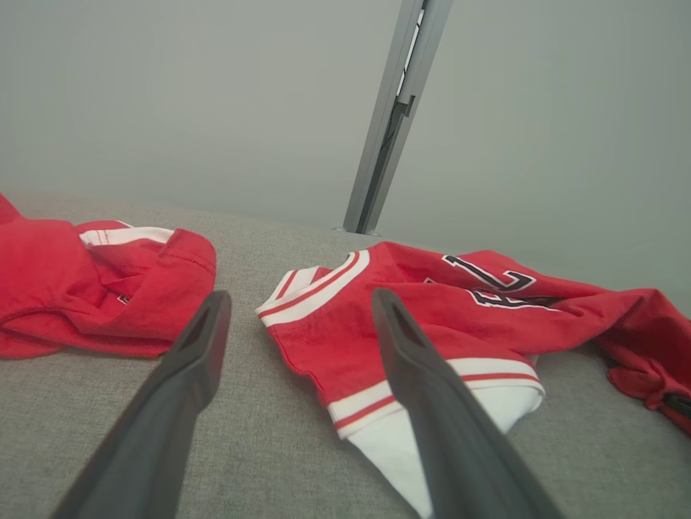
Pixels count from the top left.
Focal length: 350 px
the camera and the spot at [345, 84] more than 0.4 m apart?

Yes.

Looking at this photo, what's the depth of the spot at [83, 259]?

20.3 cm.

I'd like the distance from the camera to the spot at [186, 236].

20.3 cm.

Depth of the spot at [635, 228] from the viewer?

77.0 cm.

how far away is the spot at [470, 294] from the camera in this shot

25.1 cm.

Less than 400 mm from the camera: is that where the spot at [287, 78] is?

No.

